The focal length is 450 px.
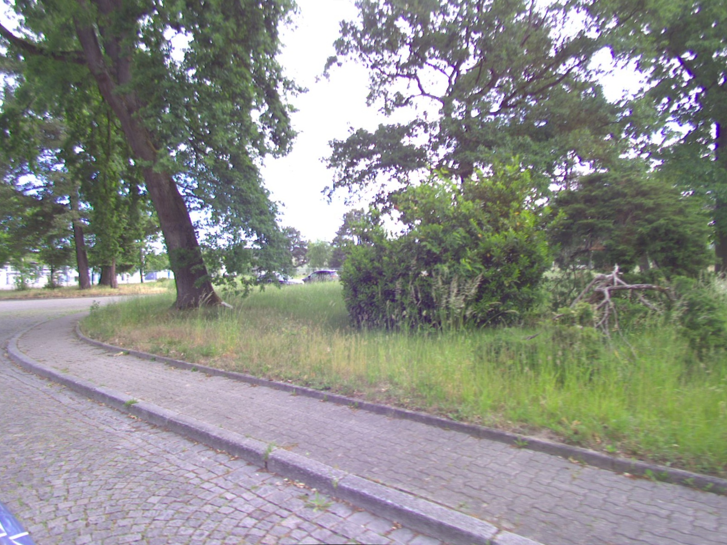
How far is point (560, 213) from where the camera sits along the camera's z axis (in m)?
10.3

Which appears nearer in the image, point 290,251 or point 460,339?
point 460,339

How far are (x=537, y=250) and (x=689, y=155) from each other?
21895 mm

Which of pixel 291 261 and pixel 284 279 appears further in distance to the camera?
pixel 291 261

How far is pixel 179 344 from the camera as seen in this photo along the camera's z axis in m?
8.32

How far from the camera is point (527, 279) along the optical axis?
946cm

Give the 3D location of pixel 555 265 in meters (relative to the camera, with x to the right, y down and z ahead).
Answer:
(3.86, -0.14, 9.38)

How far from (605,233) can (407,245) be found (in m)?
4.06

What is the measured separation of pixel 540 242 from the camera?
9.43 metres

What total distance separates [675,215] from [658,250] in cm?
71

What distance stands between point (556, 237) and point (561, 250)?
0.56 meters

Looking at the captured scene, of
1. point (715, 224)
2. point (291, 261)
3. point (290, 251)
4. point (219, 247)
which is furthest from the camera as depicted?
point (291, 261)

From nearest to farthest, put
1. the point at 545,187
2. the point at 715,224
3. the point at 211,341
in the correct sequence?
1. the point at 211,341
2. the point at 715,224
3. the point at 545,187

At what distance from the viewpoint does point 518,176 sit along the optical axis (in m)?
10.3

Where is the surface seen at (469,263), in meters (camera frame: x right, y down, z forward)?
(2.08, -0.17, 9.07)

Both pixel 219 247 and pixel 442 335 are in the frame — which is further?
pixel 219 247

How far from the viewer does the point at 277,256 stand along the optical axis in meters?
13.3

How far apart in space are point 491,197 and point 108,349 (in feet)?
29.1

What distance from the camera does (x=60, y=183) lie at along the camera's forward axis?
1126 inches

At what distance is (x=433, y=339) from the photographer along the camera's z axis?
8.79 metres

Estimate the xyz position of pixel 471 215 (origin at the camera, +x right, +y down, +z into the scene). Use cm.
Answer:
(221, -114, 942)

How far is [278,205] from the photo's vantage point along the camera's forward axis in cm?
1505

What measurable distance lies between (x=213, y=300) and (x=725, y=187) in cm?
2449
